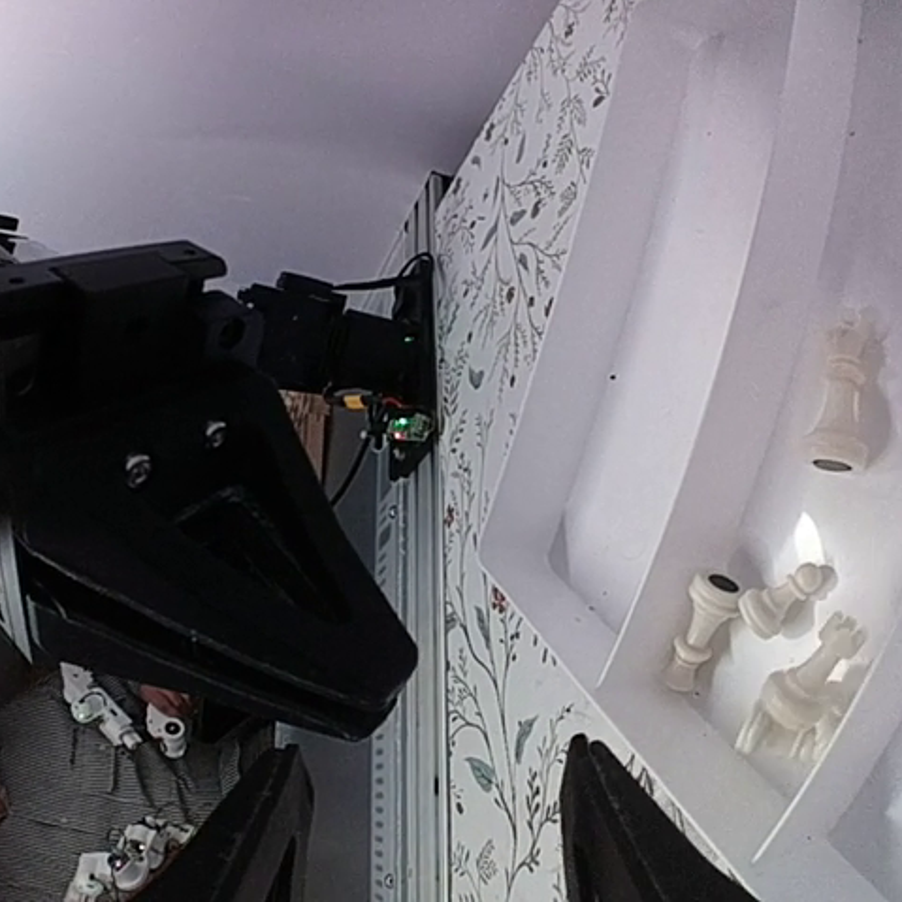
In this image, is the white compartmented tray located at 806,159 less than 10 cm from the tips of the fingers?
No.
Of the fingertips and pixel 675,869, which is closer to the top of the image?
The fingertips are closer to the top edge than pixel 675,869.
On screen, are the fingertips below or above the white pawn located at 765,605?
The fingertips appear below the white pawn located at 765,605 in the frame.
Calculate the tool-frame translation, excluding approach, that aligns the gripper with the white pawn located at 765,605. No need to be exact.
Aligning the claw with the white pawn located at 765,605 in gripper coordinates takes 10 cm to the right and 2 cm down.
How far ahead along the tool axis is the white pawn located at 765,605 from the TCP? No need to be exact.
6 cm more.
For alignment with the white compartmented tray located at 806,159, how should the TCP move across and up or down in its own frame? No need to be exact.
Move 12 cm to the right and 10 cm up.
